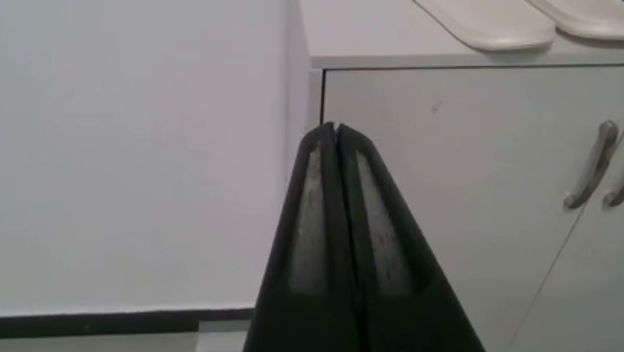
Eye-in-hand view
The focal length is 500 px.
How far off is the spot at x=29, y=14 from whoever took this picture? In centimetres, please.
56.1 centimetres.
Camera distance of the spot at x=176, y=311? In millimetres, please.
941 millimetres.
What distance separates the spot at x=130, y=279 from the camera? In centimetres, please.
87.9 centimetres.
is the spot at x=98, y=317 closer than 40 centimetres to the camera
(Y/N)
N.
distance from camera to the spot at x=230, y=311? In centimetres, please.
96.2 centimetres.
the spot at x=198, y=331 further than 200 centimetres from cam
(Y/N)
N.
